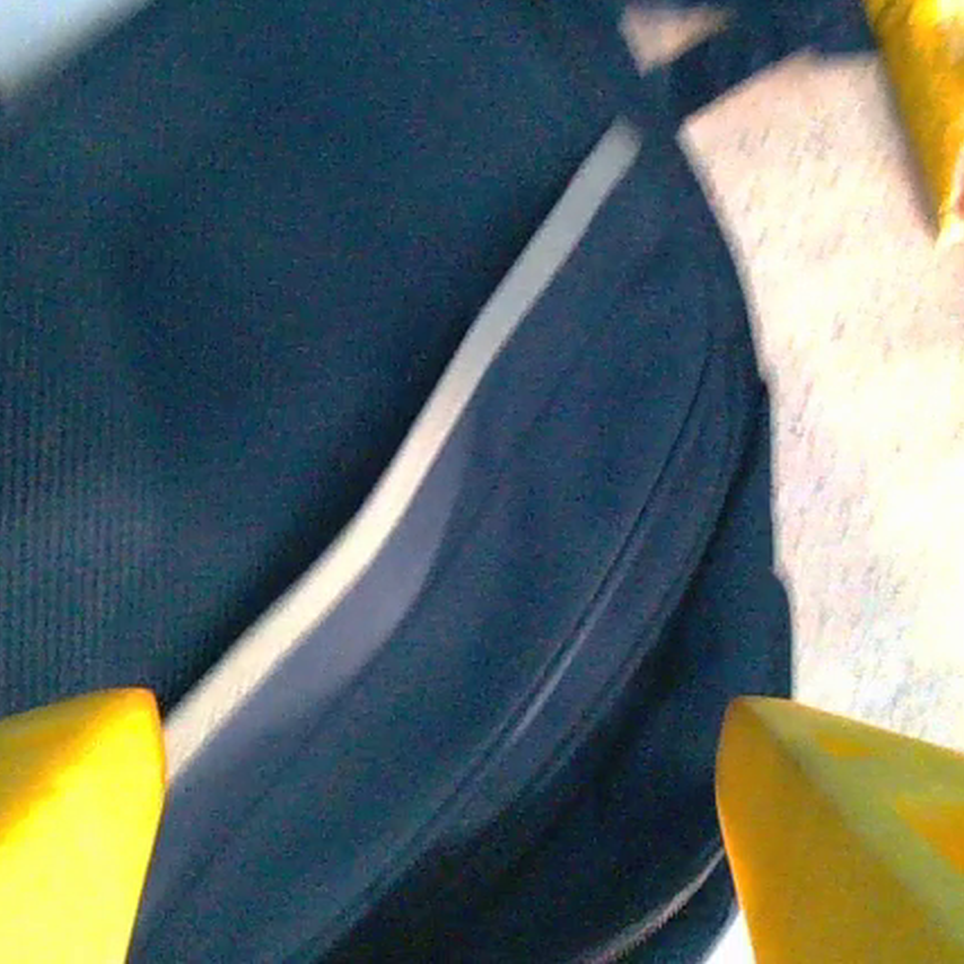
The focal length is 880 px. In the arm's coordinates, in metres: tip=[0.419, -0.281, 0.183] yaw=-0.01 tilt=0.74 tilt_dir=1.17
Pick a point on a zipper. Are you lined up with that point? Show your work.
Zipper: at (655, 924)
Where the gripper would land if lowered straight down: (303, 679)
Error right in the image ≈ 0.085 m
Error up in the image ≈ -0.057 m
Image right, in the arm's axes = (cos(yaw), sin(yaw)) = (cos(-0.01), sin(-0.01)) = (1.000, -0.010)
Image up, in the arm's axes = (-sin(yaw), cos(yaw)) = (0.010, 1.000)
Move = error right × image right + error up × image up = 0.085 × (1.000, -0.010) + (-0.057) × (0.010, 1.000) = (0.084, -0.058) m
Target = tip + move = (0.419, -0.281) + (0.084, -0.058) = (0.503, -0.339) m
Length of the move = √(0.084² + (-0.058)²) = 0.102 m
Lined up (within 0.02 m)? 0.102 ≥ 0.02, so no
